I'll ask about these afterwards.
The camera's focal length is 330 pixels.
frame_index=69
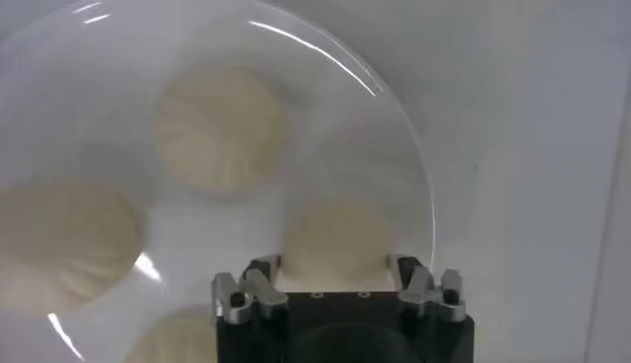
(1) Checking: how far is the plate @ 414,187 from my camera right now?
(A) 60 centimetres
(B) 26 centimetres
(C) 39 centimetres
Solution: B
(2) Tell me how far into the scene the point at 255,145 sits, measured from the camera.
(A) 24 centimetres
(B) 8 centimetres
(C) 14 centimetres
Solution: A
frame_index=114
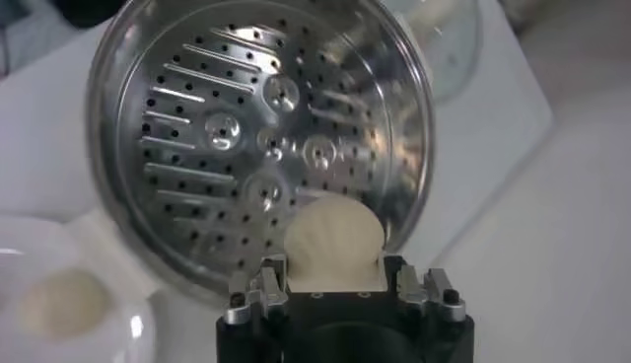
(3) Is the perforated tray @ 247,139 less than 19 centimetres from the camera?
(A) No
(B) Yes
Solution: A
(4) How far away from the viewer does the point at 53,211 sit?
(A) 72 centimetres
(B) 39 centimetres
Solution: B
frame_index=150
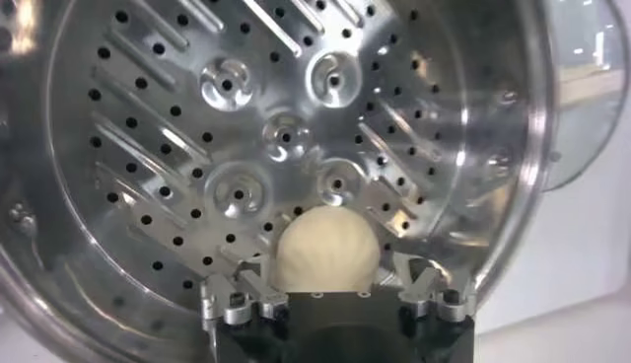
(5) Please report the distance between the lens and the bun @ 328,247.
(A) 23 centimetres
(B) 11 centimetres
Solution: A
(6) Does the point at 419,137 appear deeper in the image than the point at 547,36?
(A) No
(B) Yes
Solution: B
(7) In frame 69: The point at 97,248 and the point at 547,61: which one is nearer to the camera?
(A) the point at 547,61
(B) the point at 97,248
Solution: B
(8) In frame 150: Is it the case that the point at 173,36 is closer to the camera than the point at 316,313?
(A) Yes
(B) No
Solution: B
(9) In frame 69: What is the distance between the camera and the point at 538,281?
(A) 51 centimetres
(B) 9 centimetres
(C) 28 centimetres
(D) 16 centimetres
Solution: C
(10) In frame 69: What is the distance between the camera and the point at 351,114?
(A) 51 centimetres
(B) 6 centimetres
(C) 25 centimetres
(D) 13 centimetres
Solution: C
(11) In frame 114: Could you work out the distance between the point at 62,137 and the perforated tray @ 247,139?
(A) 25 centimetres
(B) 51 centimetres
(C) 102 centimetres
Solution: A
